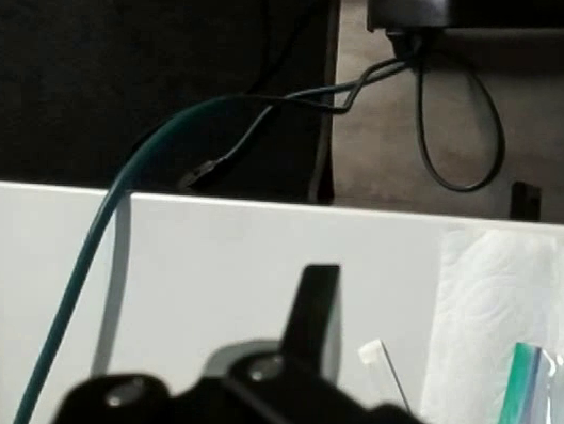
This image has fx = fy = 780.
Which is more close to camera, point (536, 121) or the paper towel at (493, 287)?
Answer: Closer: the paper towel at (493, 287)
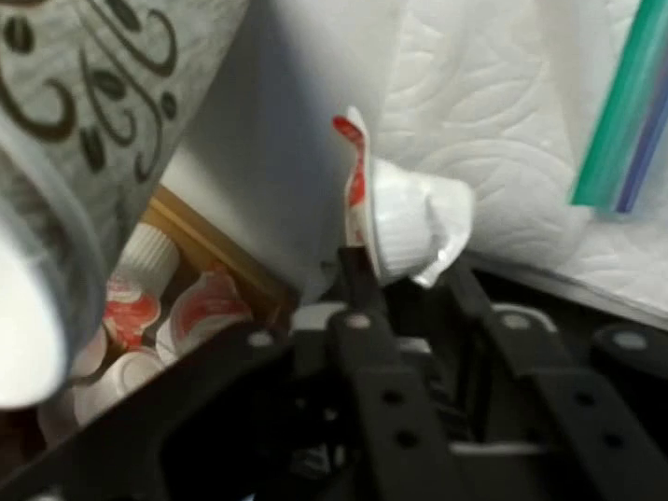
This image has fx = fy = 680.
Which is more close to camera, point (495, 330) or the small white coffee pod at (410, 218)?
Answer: Closer: point (495, 330)
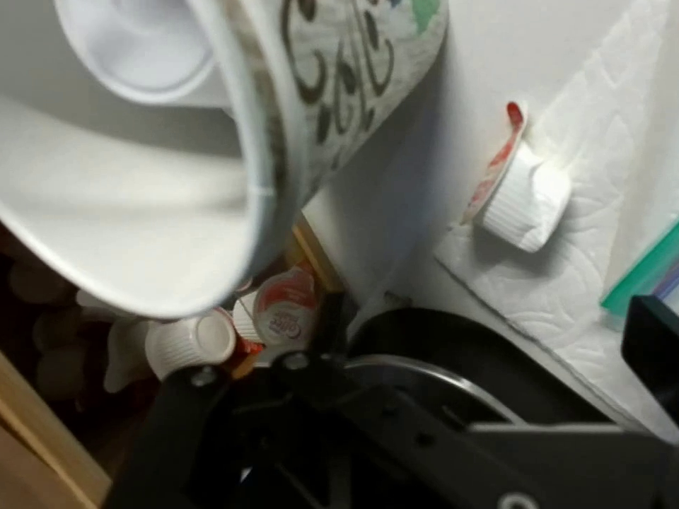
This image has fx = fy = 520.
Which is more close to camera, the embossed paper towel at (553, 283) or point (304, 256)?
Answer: Closer: the embossed paper towel at (553, 283)
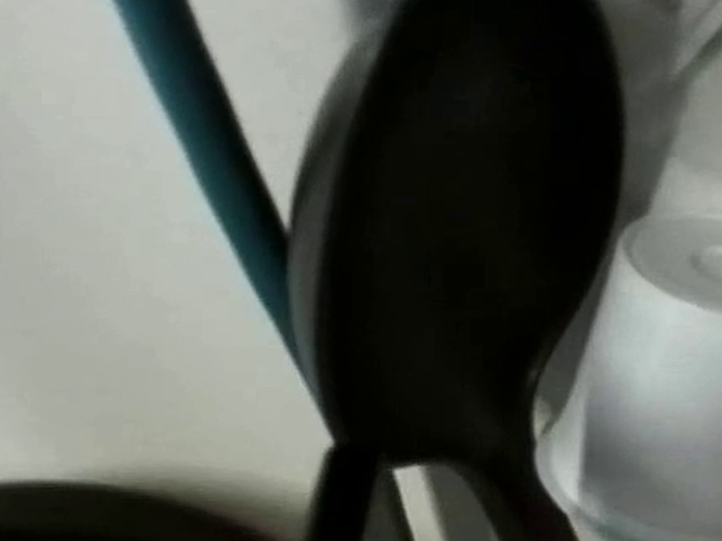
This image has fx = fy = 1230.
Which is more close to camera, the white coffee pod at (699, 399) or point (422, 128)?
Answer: Closer: point (422, 128)
